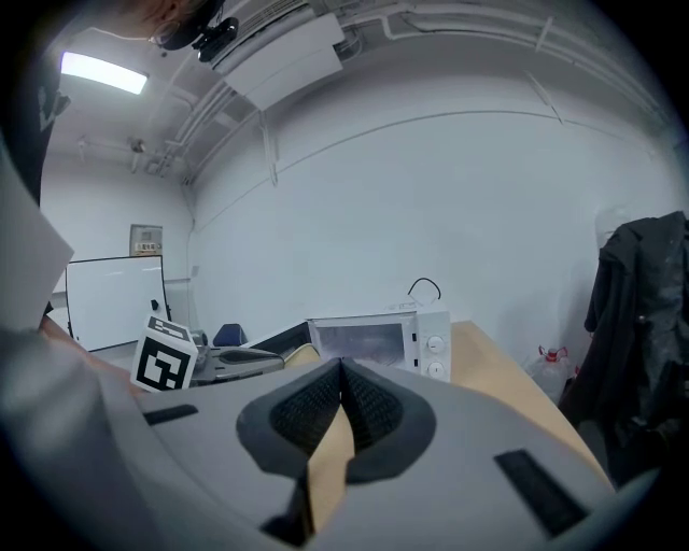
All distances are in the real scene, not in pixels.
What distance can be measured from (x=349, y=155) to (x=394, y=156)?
0.311 meters

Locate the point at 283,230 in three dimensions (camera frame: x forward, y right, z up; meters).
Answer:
(1.182, -0.471, 0.346)

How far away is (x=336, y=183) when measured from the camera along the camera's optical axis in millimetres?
1020

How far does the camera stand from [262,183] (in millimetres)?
1249

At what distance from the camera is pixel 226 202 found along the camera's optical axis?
1.443 m

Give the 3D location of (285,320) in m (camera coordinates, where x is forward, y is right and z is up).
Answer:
(1.226, -0.469, -0.353)

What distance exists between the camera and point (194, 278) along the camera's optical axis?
1770 millimetres

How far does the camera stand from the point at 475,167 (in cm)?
71.2

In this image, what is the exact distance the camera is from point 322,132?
103.3 centimetres

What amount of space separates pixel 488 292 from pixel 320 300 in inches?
41.49

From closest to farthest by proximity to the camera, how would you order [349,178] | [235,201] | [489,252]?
[489,252] < [349,178] < [235,201]

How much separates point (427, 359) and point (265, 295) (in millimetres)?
1281

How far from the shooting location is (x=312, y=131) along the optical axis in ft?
3.480

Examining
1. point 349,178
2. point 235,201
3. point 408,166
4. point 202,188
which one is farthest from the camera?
point 202,188

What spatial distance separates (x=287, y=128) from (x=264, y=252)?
3.842 ft

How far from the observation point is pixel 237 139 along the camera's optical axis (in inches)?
54.29

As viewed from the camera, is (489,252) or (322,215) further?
(322,215)

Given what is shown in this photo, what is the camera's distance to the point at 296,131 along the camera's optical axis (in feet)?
3.643

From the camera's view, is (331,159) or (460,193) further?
(331,159)

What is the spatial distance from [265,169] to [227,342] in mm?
1682

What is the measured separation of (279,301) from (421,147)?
149.1cm

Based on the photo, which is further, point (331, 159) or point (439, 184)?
point (331, 159)

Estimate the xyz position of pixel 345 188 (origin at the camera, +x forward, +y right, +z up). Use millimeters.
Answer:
(1002, 1, 577)
